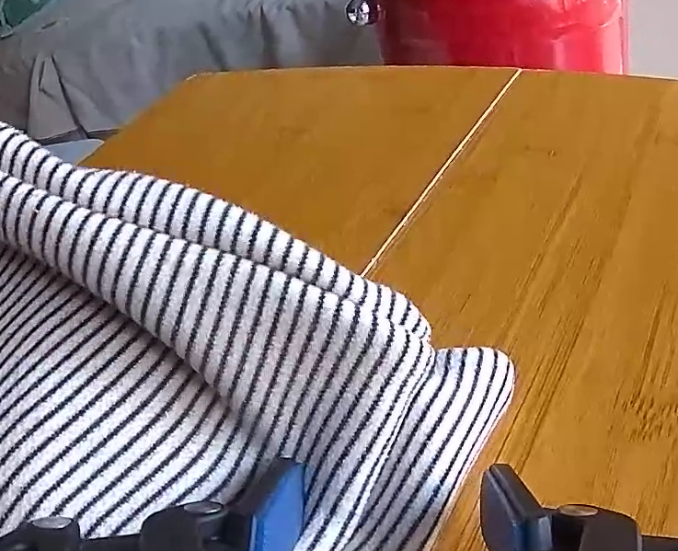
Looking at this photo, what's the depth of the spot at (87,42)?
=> 1.277 m
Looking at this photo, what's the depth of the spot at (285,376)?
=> 0.126 m
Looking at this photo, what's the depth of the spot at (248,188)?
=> 0.347 m
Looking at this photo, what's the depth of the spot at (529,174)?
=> 0.292 m
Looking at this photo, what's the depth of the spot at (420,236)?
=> 0.277 m
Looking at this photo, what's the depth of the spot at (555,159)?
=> 0.297 m
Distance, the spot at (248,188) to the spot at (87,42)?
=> 1.127 m
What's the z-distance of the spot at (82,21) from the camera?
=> 1.344 m
